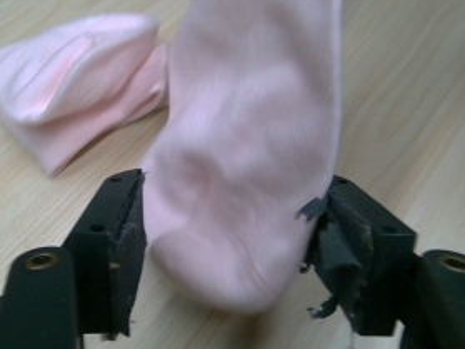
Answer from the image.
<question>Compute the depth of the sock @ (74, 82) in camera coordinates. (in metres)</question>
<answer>0.135 m.</answer>
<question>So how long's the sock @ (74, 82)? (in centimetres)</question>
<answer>8.1 cm.</answer>
